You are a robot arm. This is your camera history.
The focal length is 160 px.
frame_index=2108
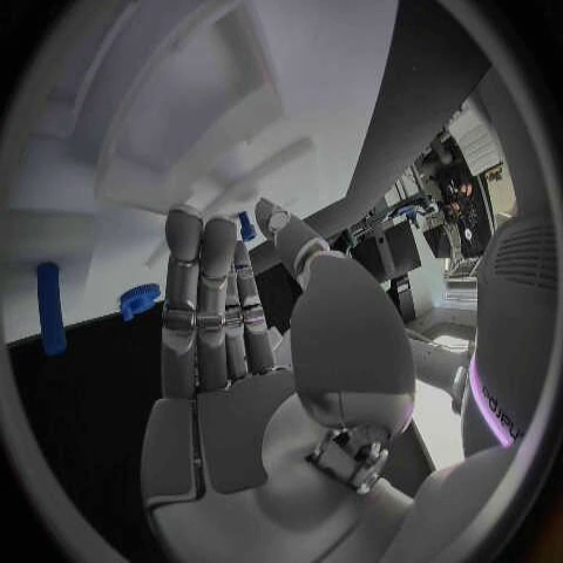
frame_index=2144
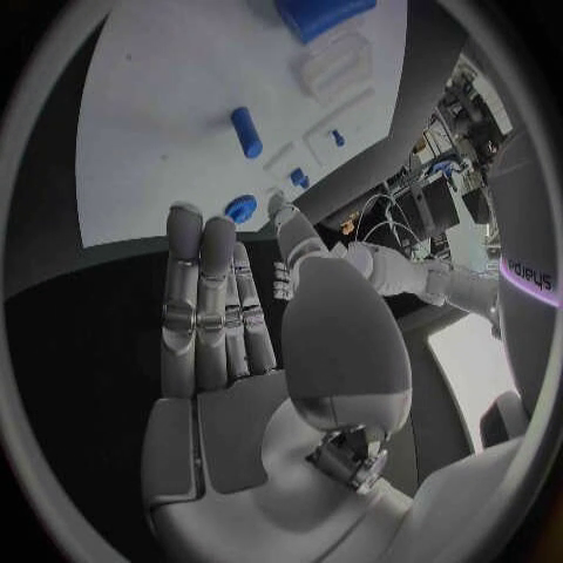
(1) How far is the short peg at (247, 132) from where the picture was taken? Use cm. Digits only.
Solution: 10.3
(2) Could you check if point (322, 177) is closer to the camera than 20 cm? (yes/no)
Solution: No
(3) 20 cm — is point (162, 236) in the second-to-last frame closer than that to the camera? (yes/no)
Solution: Yes
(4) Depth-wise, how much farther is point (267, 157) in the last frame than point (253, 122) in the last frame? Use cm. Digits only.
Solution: 6.1
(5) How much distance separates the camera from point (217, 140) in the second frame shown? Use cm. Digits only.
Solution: 12.6
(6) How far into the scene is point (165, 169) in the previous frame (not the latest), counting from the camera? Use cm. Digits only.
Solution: 6.0
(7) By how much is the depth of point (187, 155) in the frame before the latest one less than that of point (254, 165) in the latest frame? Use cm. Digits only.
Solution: 13.5
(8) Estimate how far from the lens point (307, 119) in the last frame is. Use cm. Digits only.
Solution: 15.3
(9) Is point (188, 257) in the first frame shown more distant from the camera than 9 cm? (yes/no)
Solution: No
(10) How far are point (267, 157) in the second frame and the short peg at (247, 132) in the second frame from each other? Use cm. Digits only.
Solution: 9.8
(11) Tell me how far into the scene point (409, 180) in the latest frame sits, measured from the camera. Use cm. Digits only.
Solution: 82.0
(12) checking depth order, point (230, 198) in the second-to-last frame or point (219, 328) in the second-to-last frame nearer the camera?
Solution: point (219, 328) in the second-to-last frame
